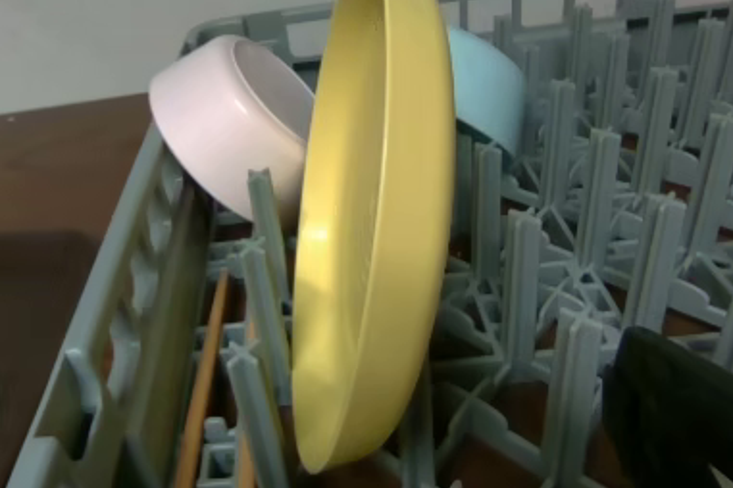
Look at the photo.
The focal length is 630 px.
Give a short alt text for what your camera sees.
Colorful dishes in a gray dish rack

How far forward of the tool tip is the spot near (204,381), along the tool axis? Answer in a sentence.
Measured along the approach axis, the fingertips are short of the spot near (204,381) by 5.7 in.

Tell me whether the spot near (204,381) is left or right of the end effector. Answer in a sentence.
The spot near (204,381) lies to the gripper's left.

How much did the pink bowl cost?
I can't tell the pink bowl's price from a photo.

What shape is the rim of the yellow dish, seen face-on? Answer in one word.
Round

